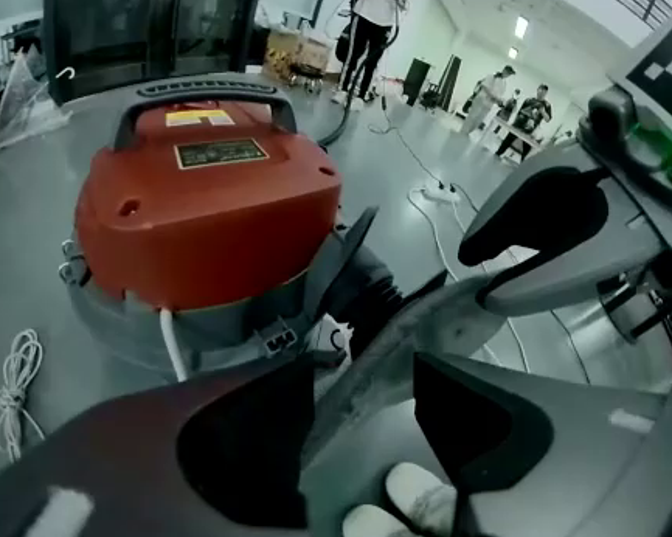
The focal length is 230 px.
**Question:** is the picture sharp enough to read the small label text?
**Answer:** No, the image is too soft to make out the small print on the labels.

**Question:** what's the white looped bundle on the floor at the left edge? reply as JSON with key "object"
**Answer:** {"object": "coiled cord"}

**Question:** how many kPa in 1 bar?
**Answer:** 100 kPa

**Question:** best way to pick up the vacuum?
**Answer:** By its top carry handle

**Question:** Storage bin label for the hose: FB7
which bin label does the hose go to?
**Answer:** The hose goes to the bin labelled FB7.

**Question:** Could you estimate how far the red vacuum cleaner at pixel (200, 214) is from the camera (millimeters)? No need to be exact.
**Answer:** 104 mm

